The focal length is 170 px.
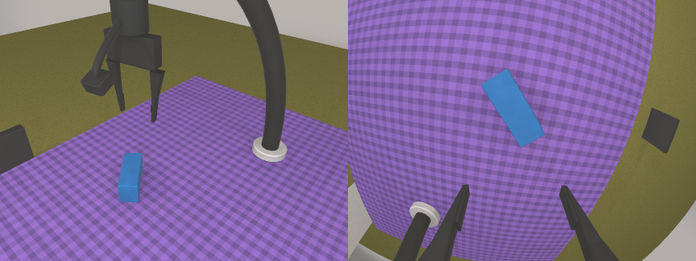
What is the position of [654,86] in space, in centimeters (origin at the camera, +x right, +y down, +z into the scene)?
(126.4, -40.8, 122.8)

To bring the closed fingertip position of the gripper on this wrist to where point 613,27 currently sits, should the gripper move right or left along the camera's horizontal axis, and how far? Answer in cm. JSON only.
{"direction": "right", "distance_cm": 17.7}

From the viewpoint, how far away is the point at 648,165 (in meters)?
1.56

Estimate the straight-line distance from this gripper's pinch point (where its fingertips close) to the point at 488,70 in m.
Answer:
0.20

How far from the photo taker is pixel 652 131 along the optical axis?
125.8cm

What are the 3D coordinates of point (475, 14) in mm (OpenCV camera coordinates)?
(-72, -191, 225)

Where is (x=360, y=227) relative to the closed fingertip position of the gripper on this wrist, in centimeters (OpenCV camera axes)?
(-227.4, 136.8, 118.6)

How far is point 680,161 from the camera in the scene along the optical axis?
161.2 centimetres

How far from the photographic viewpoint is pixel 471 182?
0.34 meters

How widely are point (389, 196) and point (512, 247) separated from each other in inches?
16.24

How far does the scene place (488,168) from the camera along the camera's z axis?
33.0cm

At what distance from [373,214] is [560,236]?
66.8cm

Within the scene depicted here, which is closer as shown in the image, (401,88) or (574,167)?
(401,88)

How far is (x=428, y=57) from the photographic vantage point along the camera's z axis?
0.24 metres

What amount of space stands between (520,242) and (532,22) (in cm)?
55.3

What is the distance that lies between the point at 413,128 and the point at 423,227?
249mm

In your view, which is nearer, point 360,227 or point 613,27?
point 613,27

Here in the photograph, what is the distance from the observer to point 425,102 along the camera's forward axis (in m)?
0.27

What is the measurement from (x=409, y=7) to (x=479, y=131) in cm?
27.8

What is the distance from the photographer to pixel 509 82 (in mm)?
222

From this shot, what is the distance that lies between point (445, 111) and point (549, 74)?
0.19 meters

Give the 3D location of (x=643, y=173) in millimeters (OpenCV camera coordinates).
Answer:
(1437, 498, 1593)

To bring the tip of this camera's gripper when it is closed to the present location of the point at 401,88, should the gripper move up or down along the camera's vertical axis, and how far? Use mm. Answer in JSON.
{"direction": "up", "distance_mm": 134}

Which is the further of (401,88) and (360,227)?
(360,227)

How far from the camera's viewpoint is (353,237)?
43.95 inches
